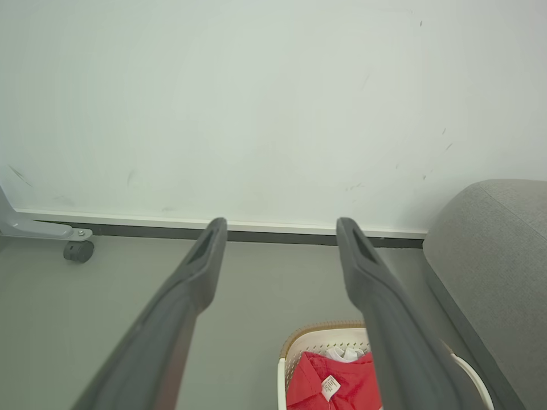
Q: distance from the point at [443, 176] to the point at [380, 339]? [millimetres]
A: About 790 mm apart.
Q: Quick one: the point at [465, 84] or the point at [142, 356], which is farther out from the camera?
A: The point at [465, 84] is further away.
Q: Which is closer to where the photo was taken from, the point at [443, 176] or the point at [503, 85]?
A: The point at [503, 85].
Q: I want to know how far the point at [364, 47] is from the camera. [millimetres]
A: 555 mm or so.
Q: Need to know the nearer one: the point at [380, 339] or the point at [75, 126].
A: The point at [380, 339] is nearer the lens.
